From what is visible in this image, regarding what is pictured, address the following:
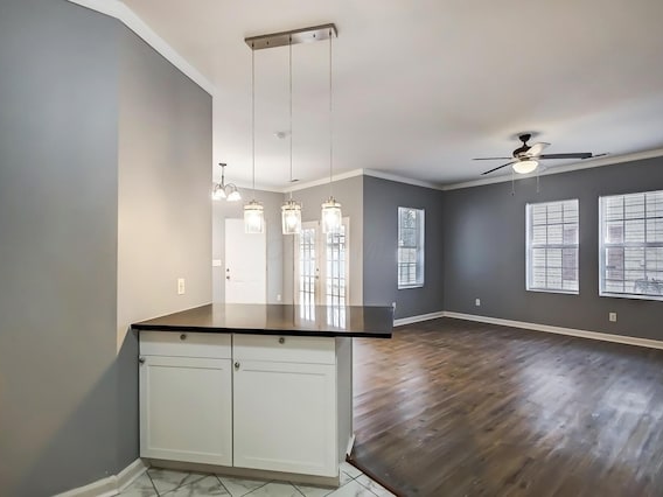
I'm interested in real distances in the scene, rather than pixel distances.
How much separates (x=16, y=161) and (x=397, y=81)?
8.29 ft

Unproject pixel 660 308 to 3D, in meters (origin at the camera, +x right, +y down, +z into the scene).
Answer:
(4.51, 0.82, 4.73)

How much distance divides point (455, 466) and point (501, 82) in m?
2.89

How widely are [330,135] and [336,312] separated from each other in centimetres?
257

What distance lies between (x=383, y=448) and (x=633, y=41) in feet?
10.5

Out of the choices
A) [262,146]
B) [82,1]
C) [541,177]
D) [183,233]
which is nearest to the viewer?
[82,1]

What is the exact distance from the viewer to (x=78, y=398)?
186cm

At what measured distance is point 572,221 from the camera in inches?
220

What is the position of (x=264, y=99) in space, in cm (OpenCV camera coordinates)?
(-61, -136, 323)

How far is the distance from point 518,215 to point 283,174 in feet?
14.0

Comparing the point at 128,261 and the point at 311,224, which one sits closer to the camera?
the point at 128,261

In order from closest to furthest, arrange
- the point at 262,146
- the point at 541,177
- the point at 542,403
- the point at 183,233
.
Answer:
the point at 183,233
the point at 542,403
the point at 262,146
the point at 541,177

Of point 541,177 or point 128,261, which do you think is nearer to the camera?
point 128,261

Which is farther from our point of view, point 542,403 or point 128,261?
point 542,403

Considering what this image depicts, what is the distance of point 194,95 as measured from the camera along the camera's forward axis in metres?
2.74

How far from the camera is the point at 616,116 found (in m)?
3.56

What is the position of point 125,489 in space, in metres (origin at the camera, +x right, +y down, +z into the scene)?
(-1.13, 1.33, 1.96)

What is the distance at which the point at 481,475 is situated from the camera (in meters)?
2.09

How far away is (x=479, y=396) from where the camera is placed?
10.6ft

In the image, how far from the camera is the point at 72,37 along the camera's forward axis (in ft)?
6.16

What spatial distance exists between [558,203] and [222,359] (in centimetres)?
592

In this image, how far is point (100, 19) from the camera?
1.96 metres

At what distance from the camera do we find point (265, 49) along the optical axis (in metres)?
2.43
